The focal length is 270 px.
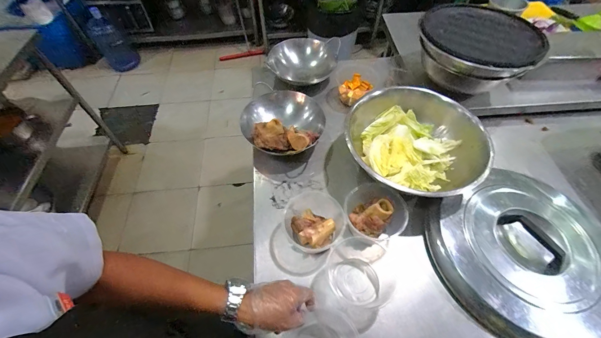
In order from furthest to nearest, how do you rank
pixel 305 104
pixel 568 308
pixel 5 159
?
pixel 5 159 > pixel 305 104 > pixel 568 308

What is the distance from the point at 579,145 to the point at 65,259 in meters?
1.277

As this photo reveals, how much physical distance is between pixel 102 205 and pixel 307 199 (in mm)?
1512

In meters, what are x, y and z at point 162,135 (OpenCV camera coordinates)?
(-1.017, -0.249, 2.011)

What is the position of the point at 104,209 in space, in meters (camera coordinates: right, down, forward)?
(-1.169, 0.239, 1.624)

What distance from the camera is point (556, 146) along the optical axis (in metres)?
0.867

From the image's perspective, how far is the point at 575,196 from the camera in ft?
2.517

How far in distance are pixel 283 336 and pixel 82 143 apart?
1.898 metres

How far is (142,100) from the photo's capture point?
7.255ft

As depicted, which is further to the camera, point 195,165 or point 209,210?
point 195,165

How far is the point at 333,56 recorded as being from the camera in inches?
39.49

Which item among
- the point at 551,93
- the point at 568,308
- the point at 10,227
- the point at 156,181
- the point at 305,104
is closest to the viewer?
the point at 10,227

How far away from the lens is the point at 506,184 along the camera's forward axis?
0.733 metres

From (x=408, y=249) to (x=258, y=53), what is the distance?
2.299 meters

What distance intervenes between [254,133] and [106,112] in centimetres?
189.1

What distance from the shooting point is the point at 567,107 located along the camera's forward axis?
2.955 feet

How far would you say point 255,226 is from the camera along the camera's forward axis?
0.732 m

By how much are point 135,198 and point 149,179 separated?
0.494 feet

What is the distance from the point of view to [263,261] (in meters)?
0.672

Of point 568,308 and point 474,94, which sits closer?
point 568,308

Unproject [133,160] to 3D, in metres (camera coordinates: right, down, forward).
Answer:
(-1.151, -0.056, 1.882)

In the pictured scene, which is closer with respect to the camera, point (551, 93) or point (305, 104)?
point (305, 104)

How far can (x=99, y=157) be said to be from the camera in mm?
1793
